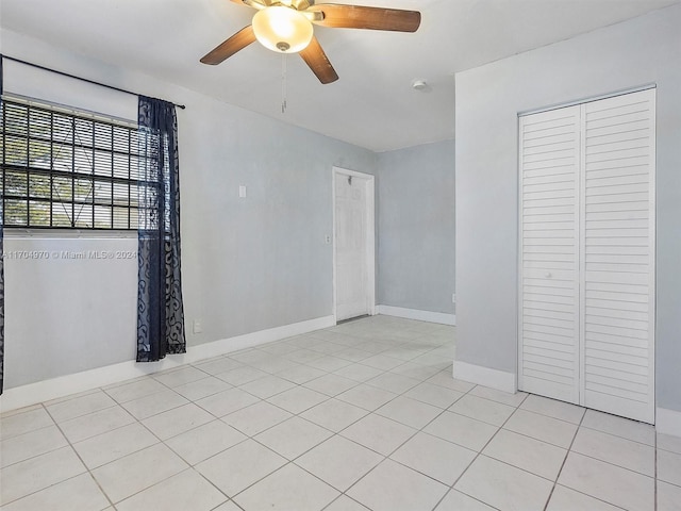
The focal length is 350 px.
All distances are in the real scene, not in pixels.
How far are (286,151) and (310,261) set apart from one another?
1360 mm

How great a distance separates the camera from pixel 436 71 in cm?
283

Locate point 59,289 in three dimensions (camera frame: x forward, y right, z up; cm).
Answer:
(254, -204, -24)

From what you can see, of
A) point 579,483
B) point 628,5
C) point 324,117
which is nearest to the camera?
point 579,483

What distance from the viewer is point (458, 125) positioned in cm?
288

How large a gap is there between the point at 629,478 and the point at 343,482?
1.36 meters

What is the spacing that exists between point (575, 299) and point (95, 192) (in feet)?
11.9

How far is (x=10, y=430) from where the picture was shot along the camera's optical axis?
209cm

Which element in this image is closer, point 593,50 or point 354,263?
point 593,50

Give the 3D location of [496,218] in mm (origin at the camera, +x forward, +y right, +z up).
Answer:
(2711, 1208, 284)

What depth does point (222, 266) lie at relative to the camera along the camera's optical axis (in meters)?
3.53

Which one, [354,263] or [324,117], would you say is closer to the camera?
[324,117]

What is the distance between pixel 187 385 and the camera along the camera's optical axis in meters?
2.76

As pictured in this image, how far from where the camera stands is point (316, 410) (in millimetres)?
2348

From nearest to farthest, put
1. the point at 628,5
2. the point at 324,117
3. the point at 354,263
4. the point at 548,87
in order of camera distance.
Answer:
1. the point at 628,5
2. the point at 548,87
3. the point at 324,117
4. the point at 354,263

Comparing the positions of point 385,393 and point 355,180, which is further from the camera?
point 355,180

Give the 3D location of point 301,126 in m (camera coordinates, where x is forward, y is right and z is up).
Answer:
(4.26, -0.47, 1.57)

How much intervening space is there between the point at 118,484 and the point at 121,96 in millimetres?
2730

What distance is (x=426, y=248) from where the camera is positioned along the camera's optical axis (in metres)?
5.12

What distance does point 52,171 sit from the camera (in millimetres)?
2498

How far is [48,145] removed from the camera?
2.48 meters

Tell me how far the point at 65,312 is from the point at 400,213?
4.20m

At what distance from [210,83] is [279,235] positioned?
1.68m
